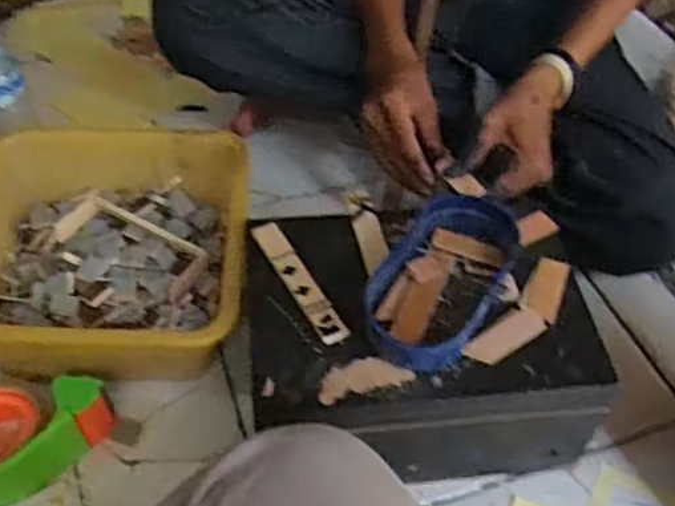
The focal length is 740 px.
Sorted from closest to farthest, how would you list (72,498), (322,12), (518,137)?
(72,498) < (518,137) < (322,12)

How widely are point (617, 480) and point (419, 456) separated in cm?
18.2

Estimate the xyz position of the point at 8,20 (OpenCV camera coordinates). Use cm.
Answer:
(-51.6, -36.5, 114.5)

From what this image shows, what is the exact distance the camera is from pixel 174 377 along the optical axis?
70.9 cm

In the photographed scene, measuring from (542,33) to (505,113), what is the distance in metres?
0.224

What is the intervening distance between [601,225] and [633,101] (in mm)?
163

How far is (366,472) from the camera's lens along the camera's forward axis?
0.448 metres

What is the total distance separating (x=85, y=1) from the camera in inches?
46.96

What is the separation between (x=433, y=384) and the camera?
1.842 ft

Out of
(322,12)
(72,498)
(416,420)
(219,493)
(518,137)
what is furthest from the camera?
(322,12)

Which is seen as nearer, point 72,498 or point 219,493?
point 219,493

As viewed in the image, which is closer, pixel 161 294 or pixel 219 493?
pixel 219 493

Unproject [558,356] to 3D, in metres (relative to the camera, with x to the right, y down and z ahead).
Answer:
(0.172, 0.081, 0.580)

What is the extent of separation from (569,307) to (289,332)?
22.9 centimetres

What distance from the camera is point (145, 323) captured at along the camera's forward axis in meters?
0.675

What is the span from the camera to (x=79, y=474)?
2.119 ft

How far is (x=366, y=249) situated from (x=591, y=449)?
276 millimetres

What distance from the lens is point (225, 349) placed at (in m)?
0.733

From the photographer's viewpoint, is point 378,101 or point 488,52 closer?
point 378,101

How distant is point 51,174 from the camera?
786 mm

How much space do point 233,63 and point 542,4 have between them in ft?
1.192

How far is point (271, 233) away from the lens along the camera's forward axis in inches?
25.94

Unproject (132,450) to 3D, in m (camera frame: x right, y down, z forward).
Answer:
(-0.186, 0.180, 0.665)
